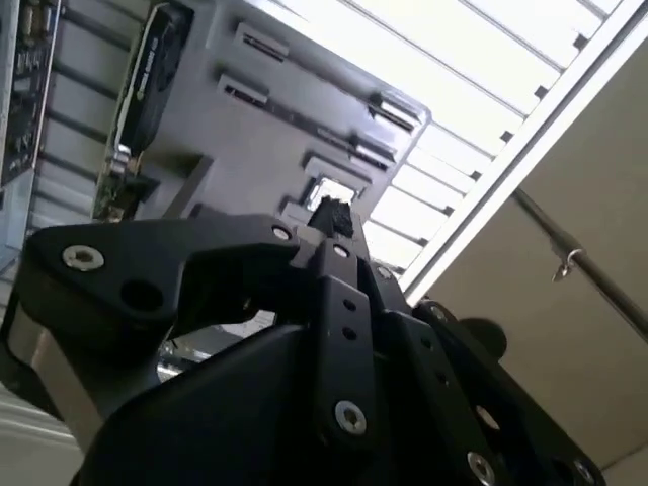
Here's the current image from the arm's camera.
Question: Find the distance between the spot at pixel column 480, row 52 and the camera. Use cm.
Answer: 29.7cm

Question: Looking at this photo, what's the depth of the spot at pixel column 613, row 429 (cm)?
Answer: 205.2cm

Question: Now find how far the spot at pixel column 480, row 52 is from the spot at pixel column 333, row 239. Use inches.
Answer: 9.6in

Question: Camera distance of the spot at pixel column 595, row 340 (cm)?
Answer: 166.6cm

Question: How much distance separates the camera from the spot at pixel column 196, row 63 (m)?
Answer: 0.290m

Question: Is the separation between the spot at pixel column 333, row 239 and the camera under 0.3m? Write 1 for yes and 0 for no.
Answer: 1

